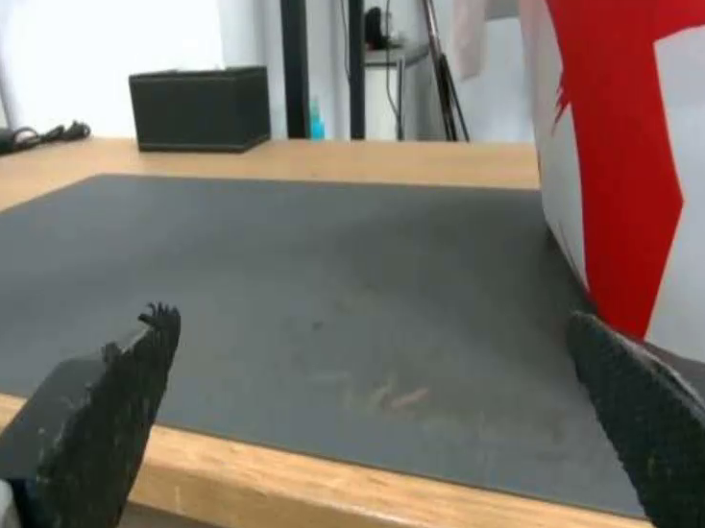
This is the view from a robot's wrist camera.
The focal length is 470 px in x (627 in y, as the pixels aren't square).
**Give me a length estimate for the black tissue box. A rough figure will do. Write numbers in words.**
Two hundred thirty-one millimetres

